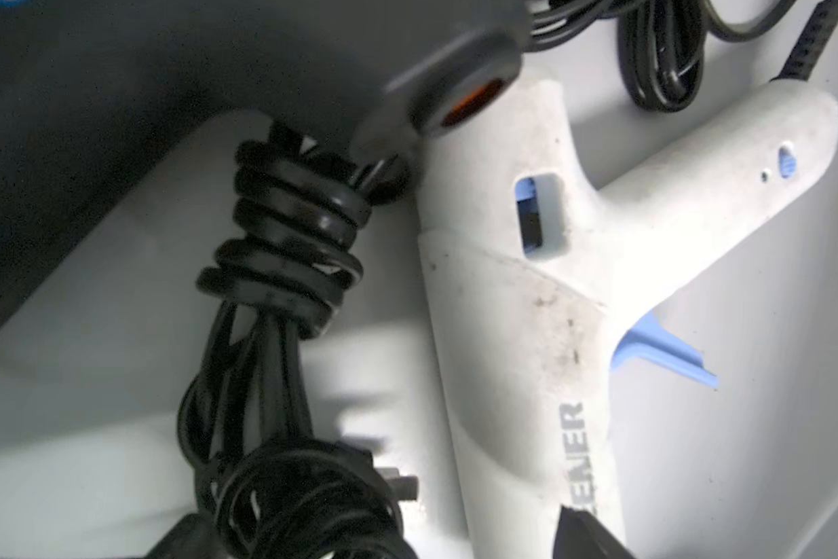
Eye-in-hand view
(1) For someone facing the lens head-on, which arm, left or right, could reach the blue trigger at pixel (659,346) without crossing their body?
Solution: Left
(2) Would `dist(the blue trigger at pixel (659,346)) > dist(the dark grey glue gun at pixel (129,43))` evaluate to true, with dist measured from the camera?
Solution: Yes
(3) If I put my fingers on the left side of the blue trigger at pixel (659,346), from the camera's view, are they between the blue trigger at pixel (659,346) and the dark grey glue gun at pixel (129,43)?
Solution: Yes
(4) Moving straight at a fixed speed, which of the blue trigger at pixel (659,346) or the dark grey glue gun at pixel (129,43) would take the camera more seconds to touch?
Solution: The blue trigger
